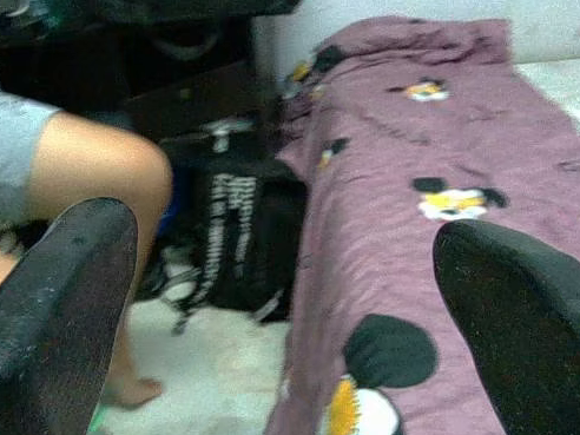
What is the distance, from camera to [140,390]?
946mm

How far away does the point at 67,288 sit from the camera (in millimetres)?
65

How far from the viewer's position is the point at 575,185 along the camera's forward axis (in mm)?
727

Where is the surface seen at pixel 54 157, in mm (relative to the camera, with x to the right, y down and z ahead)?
(-326, -83, 640)

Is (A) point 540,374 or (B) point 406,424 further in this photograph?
(B) point 406,424

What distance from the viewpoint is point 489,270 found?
8.5cm

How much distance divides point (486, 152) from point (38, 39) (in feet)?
2.945

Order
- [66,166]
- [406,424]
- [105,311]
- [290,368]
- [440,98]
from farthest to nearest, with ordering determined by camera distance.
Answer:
[440,98] > [290,368] > [66,166] > [406,424] > [105,311]

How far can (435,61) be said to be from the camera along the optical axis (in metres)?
1.205

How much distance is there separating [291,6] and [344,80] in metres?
0.291

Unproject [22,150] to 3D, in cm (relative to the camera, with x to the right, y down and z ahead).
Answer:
(-35.7, -9.0, 61.5)

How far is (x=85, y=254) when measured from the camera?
0.073m

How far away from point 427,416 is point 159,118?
32.75 inches

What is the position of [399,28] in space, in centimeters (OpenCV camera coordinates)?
(27.2, -47.5, 120.6)

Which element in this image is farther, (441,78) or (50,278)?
(441,78)

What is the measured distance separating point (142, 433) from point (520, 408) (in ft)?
3.199

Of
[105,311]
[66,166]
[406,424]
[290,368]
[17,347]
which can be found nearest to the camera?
[17,347]

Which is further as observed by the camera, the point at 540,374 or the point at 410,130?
the point at 410,130

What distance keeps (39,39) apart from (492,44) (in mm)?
1033

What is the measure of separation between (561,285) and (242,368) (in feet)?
3.273

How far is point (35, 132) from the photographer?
2.070ft

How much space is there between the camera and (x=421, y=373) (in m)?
0.481

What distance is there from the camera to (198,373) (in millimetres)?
1012
